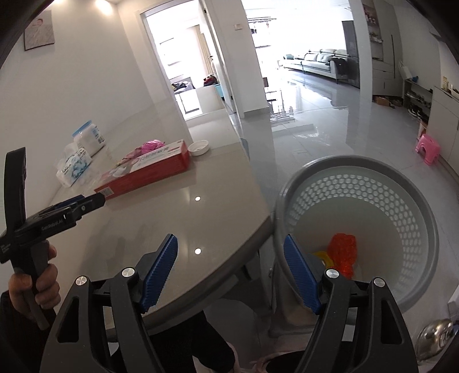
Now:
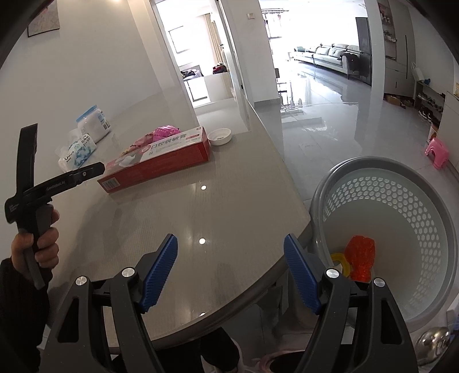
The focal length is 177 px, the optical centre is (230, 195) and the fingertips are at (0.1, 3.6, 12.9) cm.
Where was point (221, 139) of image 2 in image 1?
[199, 150]
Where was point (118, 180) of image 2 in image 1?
[111, 189]
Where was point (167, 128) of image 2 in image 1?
[154, 142]
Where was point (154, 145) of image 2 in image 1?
[142, 157]
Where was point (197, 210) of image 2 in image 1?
[177, 214]
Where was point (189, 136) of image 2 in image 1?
[171, 149]
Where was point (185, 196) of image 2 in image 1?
[168, 202]
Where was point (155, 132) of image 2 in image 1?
[143, 146]
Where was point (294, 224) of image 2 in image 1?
[254, 219]
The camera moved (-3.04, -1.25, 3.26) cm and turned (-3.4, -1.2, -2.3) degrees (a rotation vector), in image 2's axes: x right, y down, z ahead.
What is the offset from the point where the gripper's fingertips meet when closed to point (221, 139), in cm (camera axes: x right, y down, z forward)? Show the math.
Match in image 1: (199, 150)
Lens distortion: small
Without the rotation = (199, 150) rotated by (3.4, 1.2, 2.3) degrees = (204, 138)
Disparity in x = 204 − 221 = -17 px
Pixels from centre = 204 − 230 = -26 px
Depth = (focal length × move right − pixels from centre × move ahead) / disparity = (177 × (-3.04) − (-26) × 3.26) / (-17) = (-538.08 − (-84.76)) / (-17) = -453.32 / (-17) = 26.7 cm
Right of the camera ≈ -1.5 cm
Down from the camera ≈ -8.9 cm
Offset = (right, down, depth) − fingertips = (-1.5, -8.9, 26.7) − (0.1, 3.6, 12.9) = (-1.6, -12.5, 13.8) cm
Between the fingers? no
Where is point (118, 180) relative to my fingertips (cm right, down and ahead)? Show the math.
Match in image 1: (111, 189)
Lens distortion: too large to triangulate
Depth by eye ≈ 25.5 cm
Right of the camera ≈ -19.2 cm
Down from the camera ≈ -2.6 cm
Offset = (right, down, depth) − fingertips = (-19.2, -2.6, 25.5) − (0.1, 3.6, 12.9) = (-19.3, -6.2, 12.6) cm
Between the fingers? no
